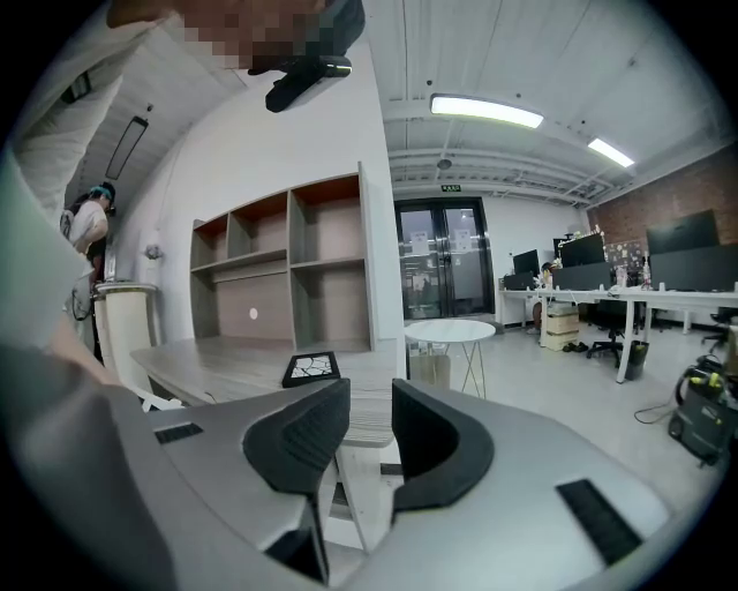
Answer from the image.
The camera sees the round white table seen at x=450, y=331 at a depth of 0.83 meters.
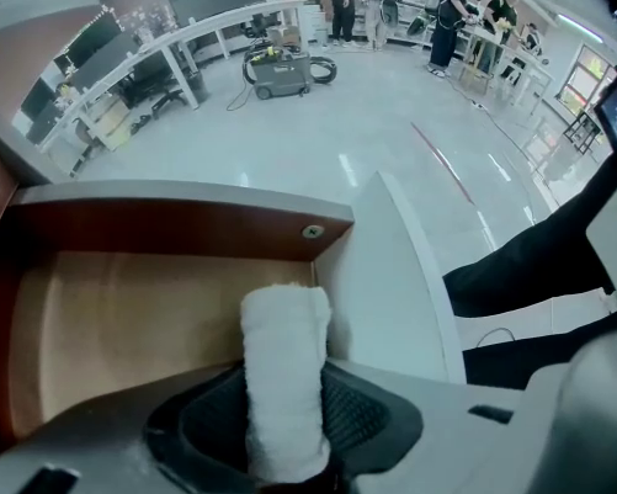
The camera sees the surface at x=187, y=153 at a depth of 1.16 meters.
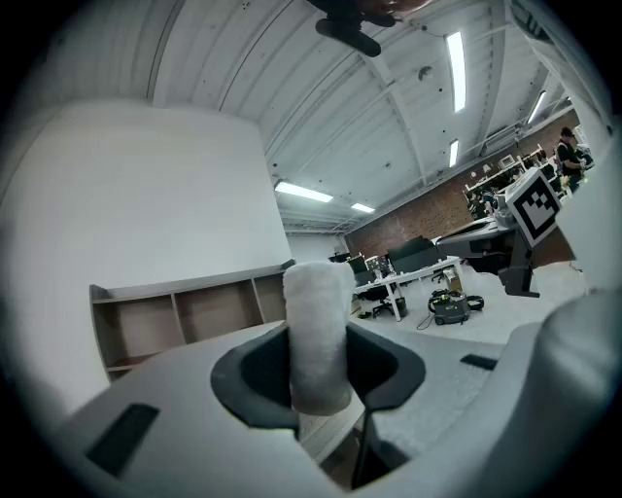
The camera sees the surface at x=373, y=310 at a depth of 3.02 meters.
